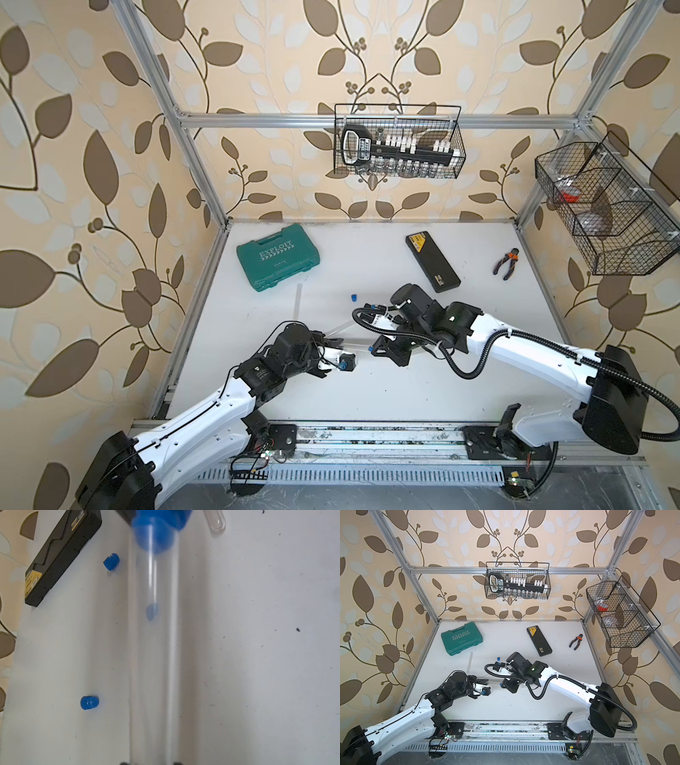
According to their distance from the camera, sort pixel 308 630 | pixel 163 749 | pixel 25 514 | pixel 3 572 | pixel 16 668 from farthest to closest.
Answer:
1. pixel 25 514
2. pixel 3 572
3. pixel 16 668
4. pixel 308 630
5. pixel 163 749

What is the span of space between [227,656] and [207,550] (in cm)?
10.1

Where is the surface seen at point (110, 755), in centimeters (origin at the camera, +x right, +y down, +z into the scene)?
(-6.7, 12.4, 25.0)

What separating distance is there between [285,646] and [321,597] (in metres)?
0.04

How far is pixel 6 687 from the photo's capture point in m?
0.52

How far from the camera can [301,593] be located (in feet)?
0.57

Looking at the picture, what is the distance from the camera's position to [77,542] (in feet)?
1.29

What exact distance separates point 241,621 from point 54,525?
525mm

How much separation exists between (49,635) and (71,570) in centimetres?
12.0

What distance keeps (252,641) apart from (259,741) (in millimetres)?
69

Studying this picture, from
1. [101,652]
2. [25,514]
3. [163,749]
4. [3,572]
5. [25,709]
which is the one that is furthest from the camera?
[25,514]

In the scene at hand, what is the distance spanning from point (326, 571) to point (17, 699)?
53.1cm

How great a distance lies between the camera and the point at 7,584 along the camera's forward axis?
0.57 m

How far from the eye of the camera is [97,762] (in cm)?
26.0

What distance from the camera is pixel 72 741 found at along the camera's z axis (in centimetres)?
30.0

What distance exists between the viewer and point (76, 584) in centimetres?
39.2

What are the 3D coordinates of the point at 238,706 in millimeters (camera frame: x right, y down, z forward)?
(52, 50, 180)

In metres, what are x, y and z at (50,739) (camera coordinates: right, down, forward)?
(-0.185, 0.147, 0.335)

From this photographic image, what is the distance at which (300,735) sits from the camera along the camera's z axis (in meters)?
0.15

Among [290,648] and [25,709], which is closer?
[290,648]

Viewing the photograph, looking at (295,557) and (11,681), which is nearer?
(295,557)

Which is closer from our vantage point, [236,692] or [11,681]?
[236,692]

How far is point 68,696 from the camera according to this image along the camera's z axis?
331 mm
